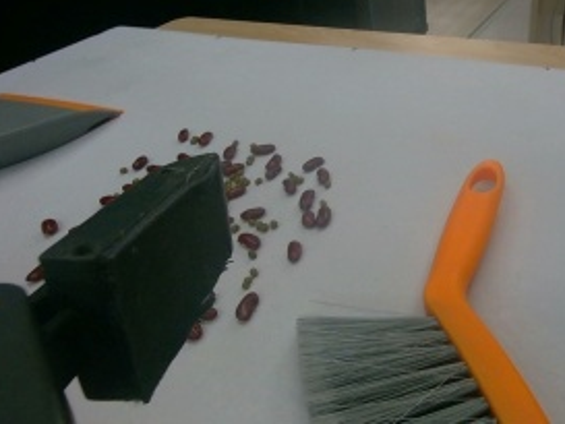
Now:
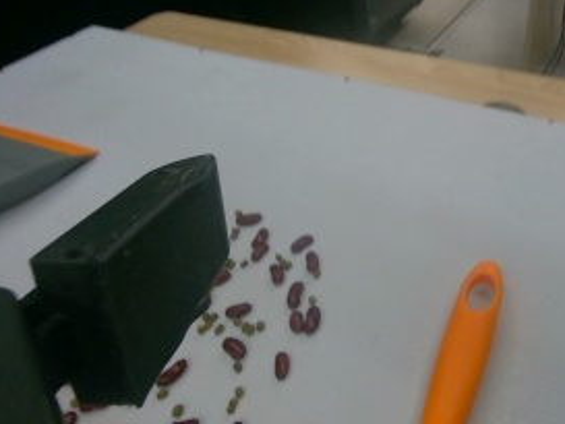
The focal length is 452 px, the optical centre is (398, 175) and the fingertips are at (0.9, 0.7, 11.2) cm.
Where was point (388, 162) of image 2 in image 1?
[393, 103]
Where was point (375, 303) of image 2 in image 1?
[383, 202]
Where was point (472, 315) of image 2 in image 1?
[477, 196]
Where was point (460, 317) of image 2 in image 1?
[464, 197]
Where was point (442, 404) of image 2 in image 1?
[448, 262]
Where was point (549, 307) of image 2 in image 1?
[550, 196]
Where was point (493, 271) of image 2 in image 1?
[495, 166]
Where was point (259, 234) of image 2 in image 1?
[272, 159]
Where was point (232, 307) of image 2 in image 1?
[247, 211]
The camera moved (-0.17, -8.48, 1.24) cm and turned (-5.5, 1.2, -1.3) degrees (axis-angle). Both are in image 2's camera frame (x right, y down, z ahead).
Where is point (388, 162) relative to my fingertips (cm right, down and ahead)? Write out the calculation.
In image 1: (393, 103)
Lens distortion: small
Corrected for the turn = (393, 103) rotated by (5.5, -1.2, 1.3) degrees = (385, 57)
Parallax in y = 57 - 162 = -105 px
Pixels from centre = 57 - 175 = -118 px
Depth = (focal length × move down - pixels from centre × move ahead) / parallax = (452 × (-8.48) - (-118) × 1.24) / (-105) = (-3832.96 - (-146.32)) / (-105) = -3686.64 / (-105) = 35.1 cm
Right of the camera = (x - centre x) × depth / focal length = (388 - 398) × 35.1 / 452 = -0.8 cm
Down from the camera = (y - centre y) × depth / focal length = (162 - 175) × 35.1 / 452 = -1.0 cm
From the fingertips = (right, down, depth) - fingertips = (-0.8, -1.0, 35.1) - (0.9, 0.7, 11.2) = (-1.7, -1.7, 23.9) cm
Between the fingers? no
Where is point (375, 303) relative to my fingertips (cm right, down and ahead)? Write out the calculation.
In image 1: (383, 202)
Lens distortion: small
Corrected for the turn = (383, 202) rotated by (5.5, -1.2, 1.3) degrees = (373, 158)
Parallax in y = 158 - 303 = -145 px
Pixels from centre = 158 - 175 = -17 px
Depth = (focal length × move down - pixels from centre × move ahead) / parallax = (452 × (-8.48) - (-17) × 1.24) / (-145) = (-3832.96 - (-21.08)) / (-145) = -3811.88 / (-145) = 26.3 cm
Right of the camera = (x - centre x) × depth / focal length = (375 - 398) × 26.3 / 452 = -1.3 cm
Down from the camera = (y - centre y) × depth / focal length = (303 - 175) × 26.3 / 452 = 7.4 cm
From the fingertips = (right, down, depth) - fingertips = (-1.3, 7.4, 26.3) - (0.9, 0.7, 11.2) = (-2.2, 6.7, 15.1) cm
Between the fingers? no
